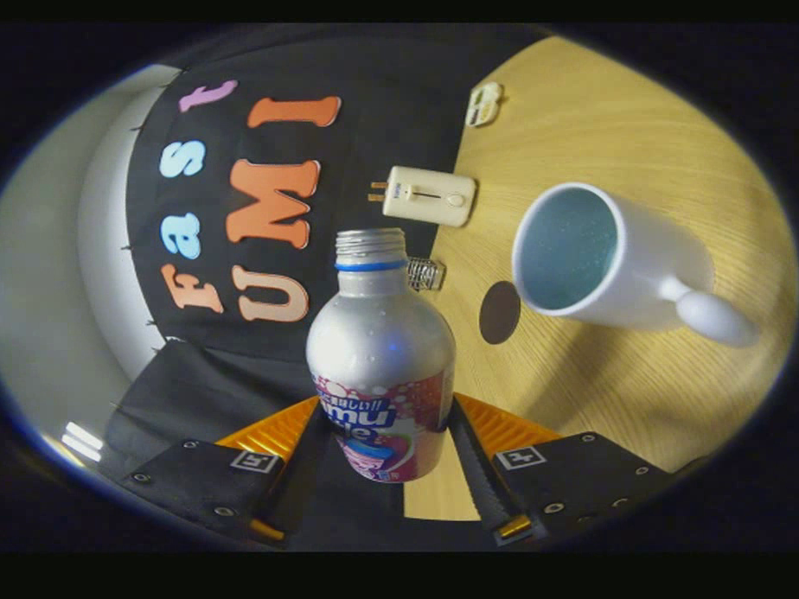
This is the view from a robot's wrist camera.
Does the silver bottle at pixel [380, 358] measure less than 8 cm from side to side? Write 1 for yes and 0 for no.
1
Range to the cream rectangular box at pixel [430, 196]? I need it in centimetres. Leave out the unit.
46.9
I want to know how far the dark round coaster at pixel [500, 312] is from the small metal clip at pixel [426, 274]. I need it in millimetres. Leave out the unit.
306
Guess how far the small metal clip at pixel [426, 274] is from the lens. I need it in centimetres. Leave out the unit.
64.2
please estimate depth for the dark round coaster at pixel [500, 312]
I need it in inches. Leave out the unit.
13.9
